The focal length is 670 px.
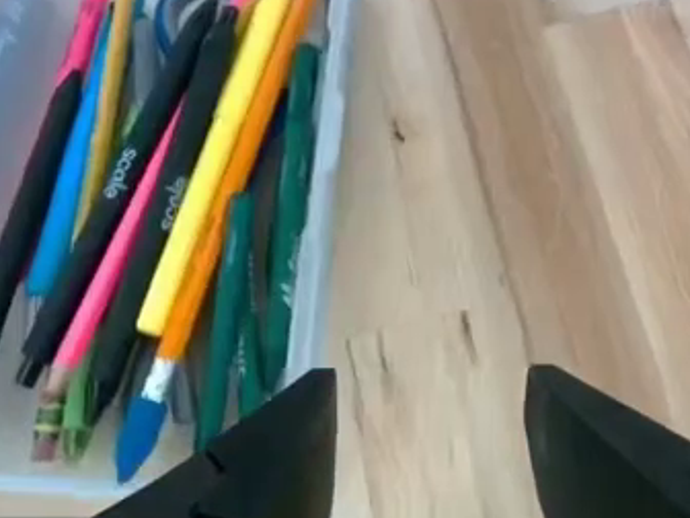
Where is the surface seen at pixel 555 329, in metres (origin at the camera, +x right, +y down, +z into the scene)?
(0.062, 0.021, 0.194)

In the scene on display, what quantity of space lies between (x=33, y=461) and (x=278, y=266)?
3.92 inches

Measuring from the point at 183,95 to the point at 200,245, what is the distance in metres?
0.057

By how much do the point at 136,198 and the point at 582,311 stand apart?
0.463ft

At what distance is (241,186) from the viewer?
215 mm

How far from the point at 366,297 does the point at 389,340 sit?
0.016 m

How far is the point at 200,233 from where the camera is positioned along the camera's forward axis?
207 mm

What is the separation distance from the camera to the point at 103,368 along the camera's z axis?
19.7cm

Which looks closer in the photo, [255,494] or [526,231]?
[255,494]

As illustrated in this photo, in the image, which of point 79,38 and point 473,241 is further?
point 79,38

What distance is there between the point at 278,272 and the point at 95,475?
0.082 meters

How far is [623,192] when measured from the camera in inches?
8.12

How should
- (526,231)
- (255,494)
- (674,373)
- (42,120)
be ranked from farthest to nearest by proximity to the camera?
(42,120) → (526,231) → (674,373) → (255,494)

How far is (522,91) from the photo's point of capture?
0.229 meters

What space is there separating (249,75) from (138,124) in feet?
0.130

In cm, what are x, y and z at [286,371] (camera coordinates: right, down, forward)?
(-1.7, 3.3, 19.4)

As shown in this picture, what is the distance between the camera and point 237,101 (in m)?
0.221

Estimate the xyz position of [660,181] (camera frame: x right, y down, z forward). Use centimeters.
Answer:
(9.9, -2.4, 20.5)

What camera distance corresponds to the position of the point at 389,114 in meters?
0.238

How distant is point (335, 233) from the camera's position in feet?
0.735

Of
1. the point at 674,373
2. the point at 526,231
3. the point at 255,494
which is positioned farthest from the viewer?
the point at 526,231

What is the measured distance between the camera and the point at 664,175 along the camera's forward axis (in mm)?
205

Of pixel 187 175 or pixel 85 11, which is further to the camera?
pixel 85 11
